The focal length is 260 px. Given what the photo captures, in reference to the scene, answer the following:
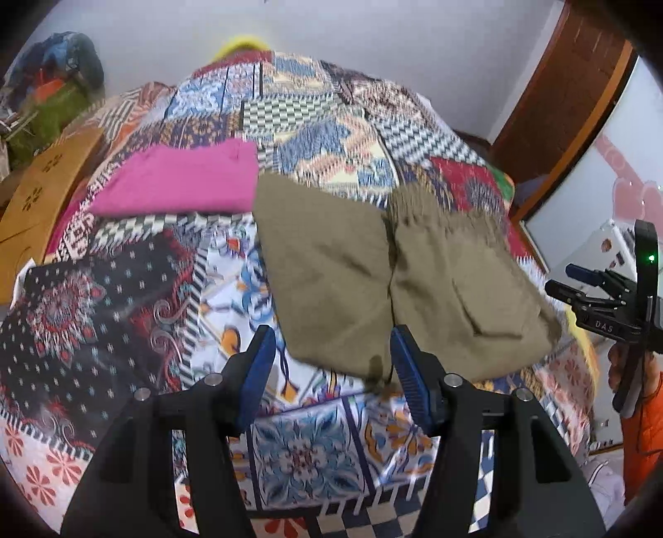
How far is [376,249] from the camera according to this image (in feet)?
0.715

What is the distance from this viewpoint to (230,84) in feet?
1.438

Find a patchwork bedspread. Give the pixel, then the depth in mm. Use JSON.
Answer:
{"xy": [124, 315], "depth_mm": 154}

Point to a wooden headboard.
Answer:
(37, 195)

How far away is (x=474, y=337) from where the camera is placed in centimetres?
16.0

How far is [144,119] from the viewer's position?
40.8cm

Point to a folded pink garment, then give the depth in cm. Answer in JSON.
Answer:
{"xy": [182, 182], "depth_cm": 27.8}

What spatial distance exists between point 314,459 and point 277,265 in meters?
0.140

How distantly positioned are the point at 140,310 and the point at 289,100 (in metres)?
0.487

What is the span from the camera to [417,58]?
1176 mm

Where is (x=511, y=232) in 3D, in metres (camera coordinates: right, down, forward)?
(0.315, -0.060, 0.367)

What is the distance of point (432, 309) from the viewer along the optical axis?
0.175m

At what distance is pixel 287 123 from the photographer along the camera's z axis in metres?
0.434

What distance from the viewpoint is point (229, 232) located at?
0.844 ft

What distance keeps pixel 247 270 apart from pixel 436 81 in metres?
1.923

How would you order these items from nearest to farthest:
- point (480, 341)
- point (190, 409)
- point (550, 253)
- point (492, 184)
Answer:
point (190, 409), point (480, 341), point (492, 184), point (550, 253)

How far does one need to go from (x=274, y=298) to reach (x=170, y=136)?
1.367 ft

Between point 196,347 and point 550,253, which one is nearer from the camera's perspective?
point 196,347

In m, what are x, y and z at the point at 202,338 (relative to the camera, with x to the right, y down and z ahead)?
(-0.109, 0.060, 0.188)

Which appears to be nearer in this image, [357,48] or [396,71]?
[357,48]
